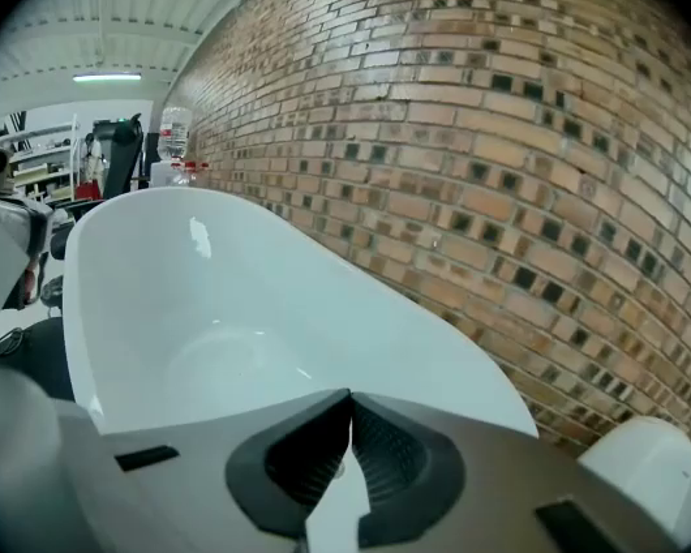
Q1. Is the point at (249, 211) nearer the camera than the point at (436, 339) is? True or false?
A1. False.

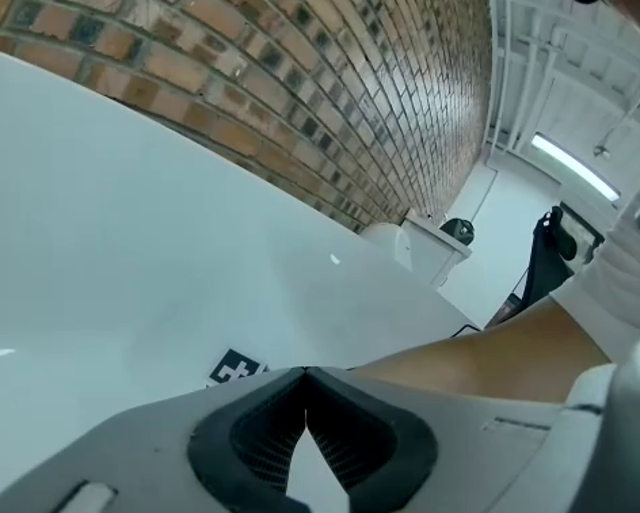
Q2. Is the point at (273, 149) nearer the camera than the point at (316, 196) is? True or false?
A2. True.

